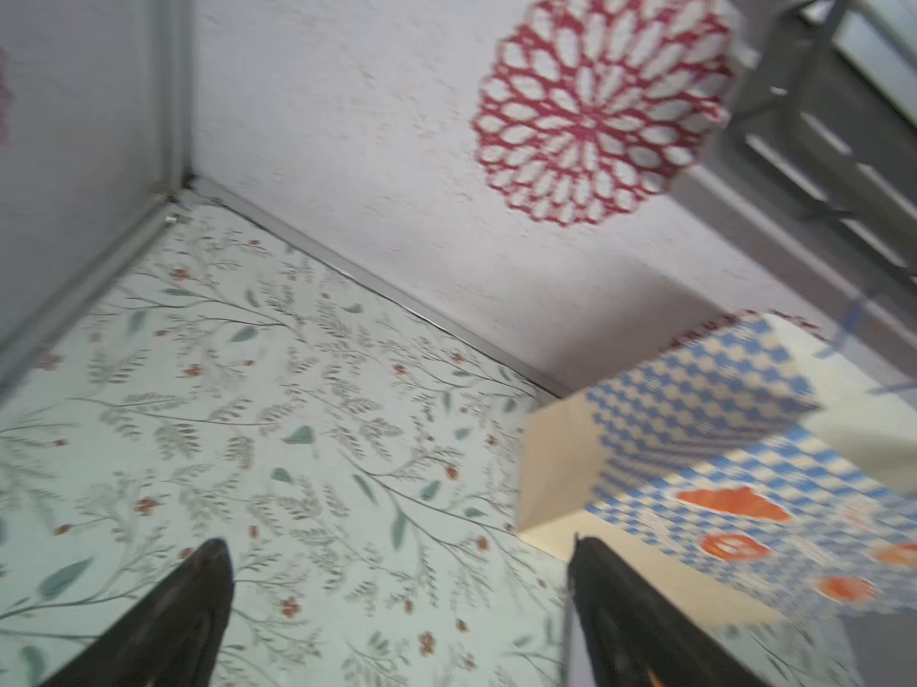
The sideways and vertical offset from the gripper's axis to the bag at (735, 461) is 234 mm right and 104 mm down.
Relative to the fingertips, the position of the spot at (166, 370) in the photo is higher.
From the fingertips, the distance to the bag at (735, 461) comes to 292 mm.
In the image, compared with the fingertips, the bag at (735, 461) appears higher.
